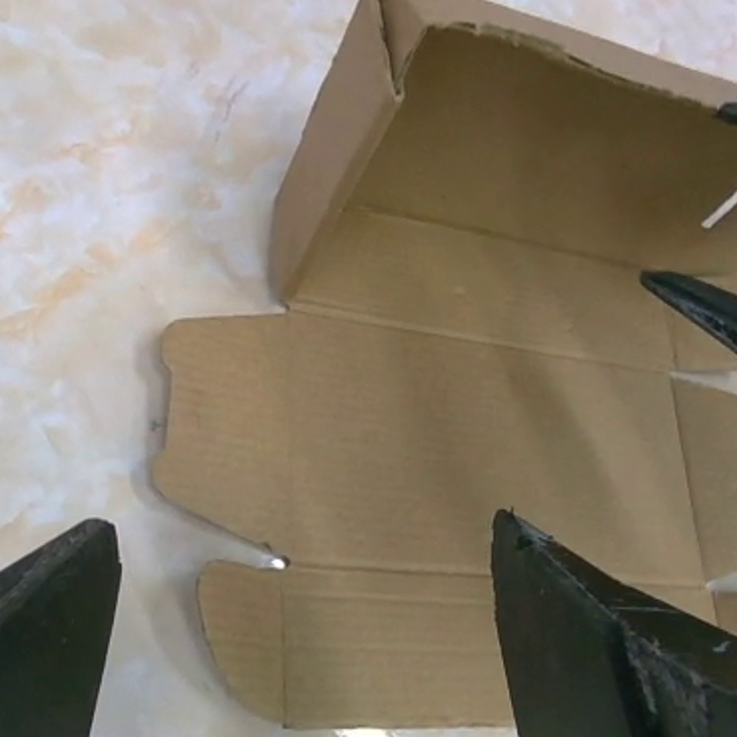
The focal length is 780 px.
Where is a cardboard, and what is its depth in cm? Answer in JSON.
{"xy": [470, 360], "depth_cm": 29.7}
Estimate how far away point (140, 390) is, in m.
0.253
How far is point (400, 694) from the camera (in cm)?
24.5
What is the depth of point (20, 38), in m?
0.280
